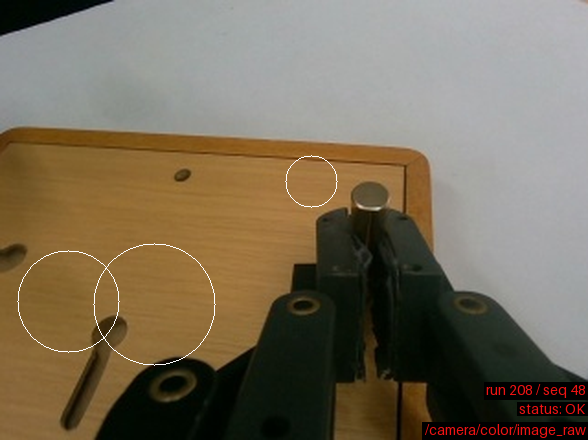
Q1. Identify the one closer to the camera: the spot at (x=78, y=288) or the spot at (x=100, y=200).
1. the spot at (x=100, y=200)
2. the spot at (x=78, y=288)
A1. 2

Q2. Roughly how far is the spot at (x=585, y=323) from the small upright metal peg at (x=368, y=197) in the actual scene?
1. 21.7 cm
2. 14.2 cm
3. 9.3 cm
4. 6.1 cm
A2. 3

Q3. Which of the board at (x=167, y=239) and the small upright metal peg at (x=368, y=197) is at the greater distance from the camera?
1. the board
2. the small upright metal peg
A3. 1

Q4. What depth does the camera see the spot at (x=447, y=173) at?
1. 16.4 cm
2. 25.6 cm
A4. 1

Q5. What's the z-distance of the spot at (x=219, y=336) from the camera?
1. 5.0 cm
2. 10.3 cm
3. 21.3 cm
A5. 2

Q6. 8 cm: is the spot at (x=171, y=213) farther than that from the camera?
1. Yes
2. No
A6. 1

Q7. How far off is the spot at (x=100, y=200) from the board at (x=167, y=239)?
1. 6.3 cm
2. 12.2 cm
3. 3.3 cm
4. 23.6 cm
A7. 3

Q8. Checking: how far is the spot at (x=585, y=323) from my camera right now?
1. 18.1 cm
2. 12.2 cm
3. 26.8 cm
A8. 2

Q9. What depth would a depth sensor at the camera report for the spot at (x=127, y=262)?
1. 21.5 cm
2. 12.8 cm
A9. 2

